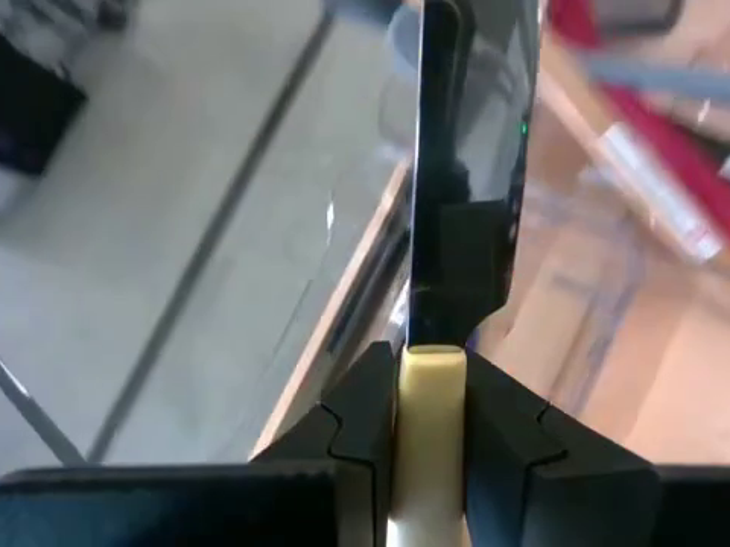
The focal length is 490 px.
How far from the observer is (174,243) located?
182.6cm

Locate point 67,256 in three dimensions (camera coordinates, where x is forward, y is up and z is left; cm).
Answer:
(210.5, 7.4, 126.5)

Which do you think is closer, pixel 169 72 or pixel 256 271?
pixel 256 271

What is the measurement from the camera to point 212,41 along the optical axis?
2.067 metres

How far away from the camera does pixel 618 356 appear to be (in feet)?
0.961

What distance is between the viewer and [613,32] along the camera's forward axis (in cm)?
35.1

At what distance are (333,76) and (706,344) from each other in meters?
1.630

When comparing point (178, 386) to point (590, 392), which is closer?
point (590, 392)

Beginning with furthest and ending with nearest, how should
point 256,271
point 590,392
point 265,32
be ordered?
point 265,32
point 256,271
point 590,392

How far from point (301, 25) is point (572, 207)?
180.1 centimetres

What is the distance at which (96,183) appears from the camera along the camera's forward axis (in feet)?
7.098

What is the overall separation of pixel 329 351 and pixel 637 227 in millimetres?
228

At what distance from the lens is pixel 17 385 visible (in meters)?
2.004

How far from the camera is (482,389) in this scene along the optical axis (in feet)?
0.266

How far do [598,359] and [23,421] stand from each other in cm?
223.5

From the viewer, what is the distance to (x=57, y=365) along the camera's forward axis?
6.346ft

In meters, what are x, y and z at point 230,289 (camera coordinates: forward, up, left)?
(1.641, -0.053, 0.446)

